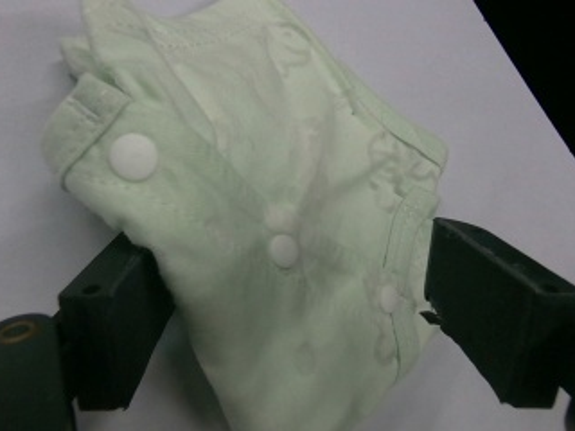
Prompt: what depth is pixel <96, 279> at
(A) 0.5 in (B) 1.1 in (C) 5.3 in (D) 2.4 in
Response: D

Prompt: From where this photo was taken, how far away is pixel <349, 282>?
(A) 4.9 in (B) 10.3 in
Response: A

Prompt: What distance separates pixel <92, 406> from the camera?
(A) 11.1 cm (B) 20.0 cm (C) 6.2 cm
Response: C

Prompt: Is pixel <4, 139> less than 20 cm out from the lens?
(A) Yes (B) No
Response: A

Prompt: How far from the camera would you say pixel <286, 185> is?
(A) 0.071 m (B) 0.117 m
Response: B

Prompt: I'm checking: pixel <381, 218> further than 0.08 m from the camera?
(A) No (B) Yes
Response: B

